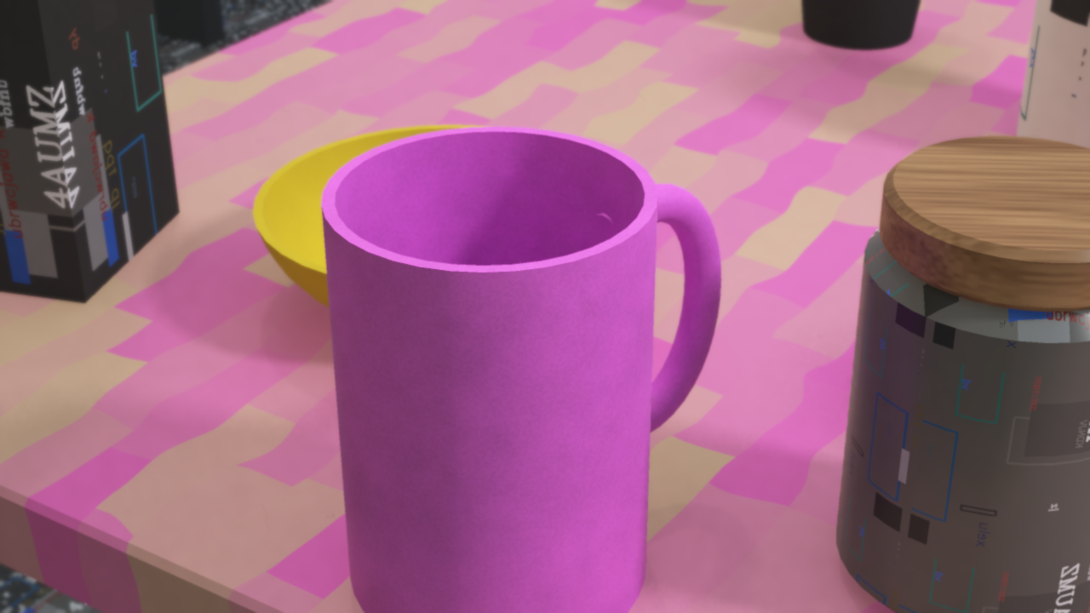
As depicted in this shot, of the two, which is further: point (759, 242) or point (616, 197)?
point (759, 242)

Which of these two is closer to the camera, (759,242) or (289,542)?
(289,542)

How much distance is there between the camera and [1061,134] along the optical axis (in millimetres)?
627

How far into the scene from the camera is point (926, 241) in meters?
0.37

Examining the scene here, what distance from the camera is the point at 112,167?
563 mm

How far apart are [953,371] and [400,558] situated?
0.444 ft

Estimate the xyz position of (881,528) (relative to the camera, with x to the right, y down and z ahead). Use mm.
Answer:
(82, 54, 403)

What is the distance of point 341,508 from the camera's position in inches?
17.99

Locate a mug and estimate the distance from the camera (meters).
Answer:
(504, 366), 0.361 meters

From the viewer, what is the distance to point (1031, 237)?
35.9 cm

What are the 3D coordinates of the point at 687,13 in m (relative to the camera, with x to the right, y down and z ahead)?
(0.069, -0.142, 0.807)

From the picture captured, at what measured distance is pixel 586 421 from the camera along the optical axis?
376mm

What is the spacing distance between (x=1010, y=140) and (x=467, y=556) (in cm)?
16.5

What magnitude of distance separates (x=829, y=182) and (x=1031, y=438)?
0.911 feet

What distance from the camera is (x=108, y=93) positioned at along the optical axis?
1.817ft

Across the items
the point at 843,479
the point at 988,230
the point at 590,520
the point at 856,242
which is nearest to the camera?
the point at 988,230

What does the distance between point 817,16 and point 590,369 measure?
0.44m

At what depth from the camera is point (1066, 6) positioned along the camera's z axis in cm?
60.8
